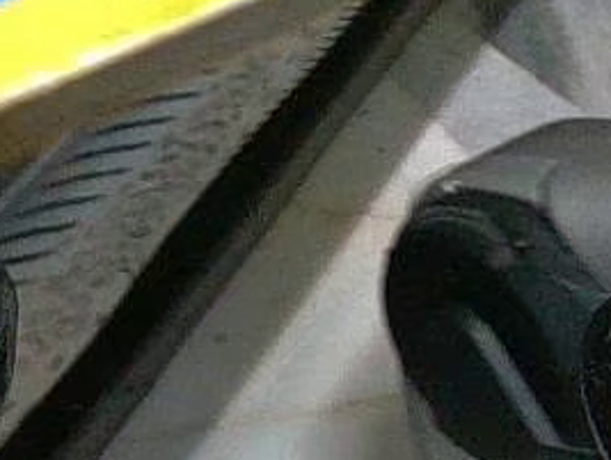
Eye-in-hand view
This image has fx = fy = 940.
the spot at (504, 97) depth: 27.0 inches
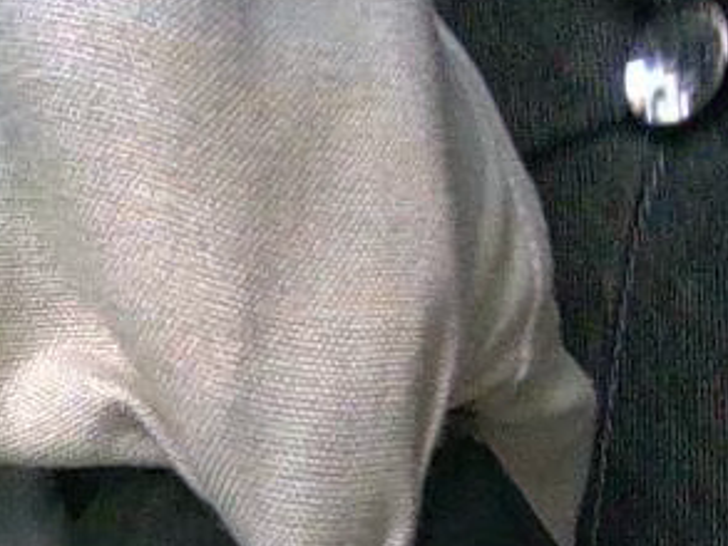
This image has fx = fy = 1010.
the spot at (453, 537) depth: 2.5 inches
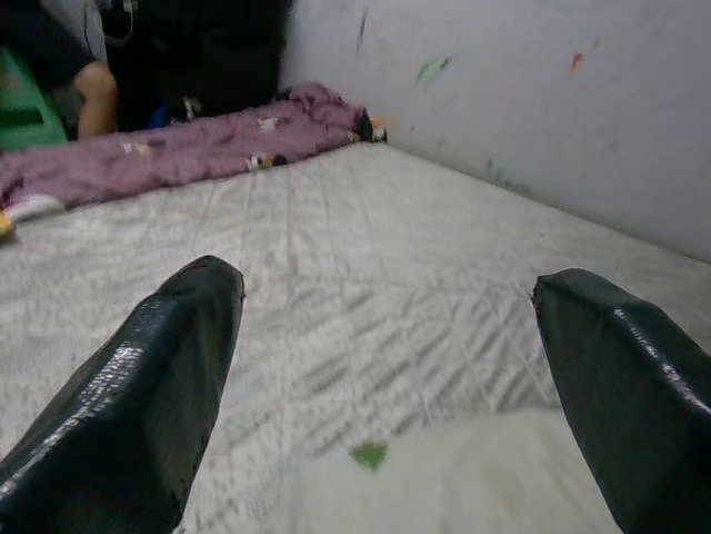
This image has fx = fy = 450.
the spot at (689, 261) depth: 44.5 inches
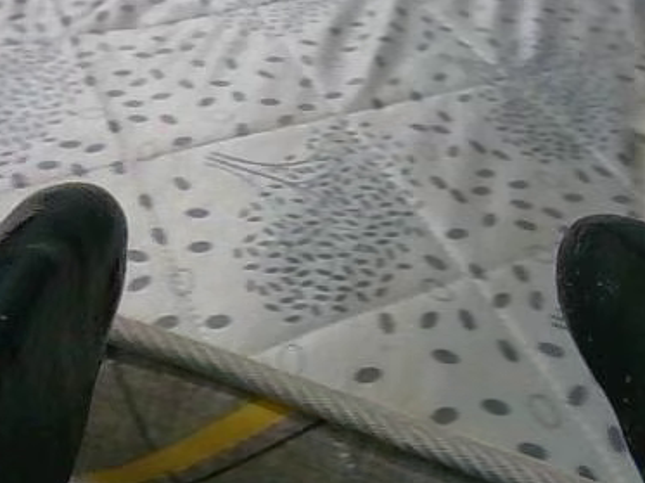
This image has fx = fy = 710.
the spot at (481, 217) depth: 11.3 inches
